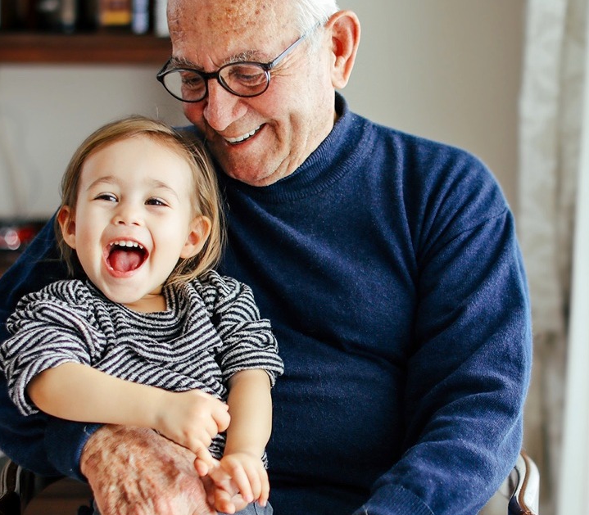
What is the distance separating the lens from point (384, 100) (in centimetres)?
282

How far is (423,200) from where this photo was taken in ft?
4.84

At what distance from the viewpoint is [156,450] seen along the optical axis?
1.22 m

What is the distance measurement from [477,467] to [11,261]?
71.1 inches

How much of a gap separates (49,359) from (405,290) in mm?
564

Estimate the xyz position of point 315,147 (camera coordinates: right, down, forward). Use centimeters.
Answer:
(3, -18, 153)

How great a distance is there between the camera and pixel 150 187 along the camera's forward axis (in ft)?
4.31

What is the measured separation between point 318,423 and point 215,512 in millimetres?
293

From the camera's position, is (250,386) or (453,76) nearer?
(250,386)

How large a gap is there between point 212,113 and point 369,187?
0.92 feet

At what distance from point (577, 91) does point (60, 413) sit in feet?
5.80

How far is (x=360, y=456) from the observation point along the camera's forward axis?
141 centimetres

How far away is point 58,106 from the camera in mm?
3136

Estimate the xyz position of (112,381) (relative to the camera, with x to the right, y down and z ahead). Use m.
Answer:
(-0.23, 0.16, 1.19)

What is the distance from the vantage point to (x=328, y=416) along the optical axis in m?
1.42

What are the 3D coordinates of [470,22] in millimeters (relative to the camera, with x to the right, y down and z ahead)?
(521, -696, 2827)

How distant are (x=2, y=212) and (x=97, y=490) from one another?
7.04ft

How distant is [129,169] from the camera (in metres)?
1.30

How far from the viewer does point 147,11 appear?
2.77 meters

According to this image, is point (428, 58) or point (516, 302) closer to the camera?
point (516, 302)

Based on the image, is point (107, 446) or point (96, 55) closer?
point (107, 446)

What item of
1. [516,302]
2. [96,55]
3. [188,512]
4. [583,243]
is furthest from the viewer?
[96,55]

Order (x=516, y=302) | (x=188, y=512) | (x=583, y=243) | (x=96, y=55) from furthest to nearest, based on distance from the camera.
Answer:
(x=96, y=55) → (x=583, y=243) → (x=516, y=302) → (x=188, y=512)
